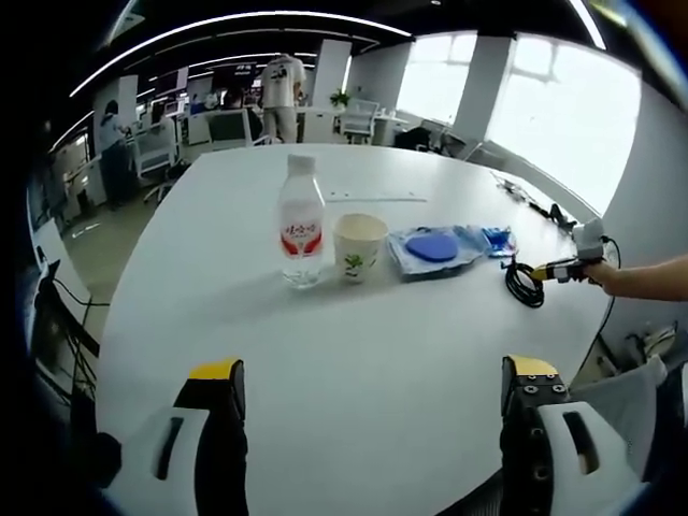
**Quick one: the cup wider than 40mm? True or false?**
True

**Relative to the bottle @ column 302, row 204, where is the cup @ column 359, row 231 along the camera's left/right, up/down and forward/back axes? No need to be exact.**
55mm to the right, 15mm down, 91mm forward

